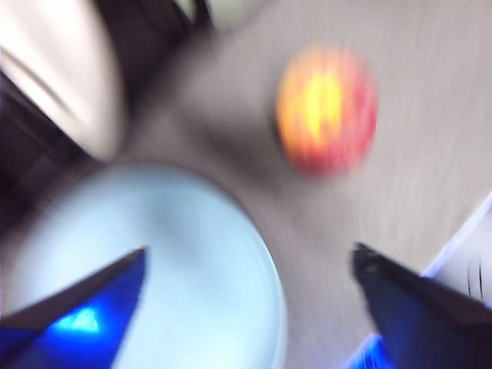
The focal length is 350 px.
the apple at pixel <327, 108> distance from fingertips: 5 inches
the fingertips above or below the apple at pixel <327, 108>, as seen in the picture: below
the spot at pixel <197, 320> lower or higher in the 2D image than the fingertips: lower
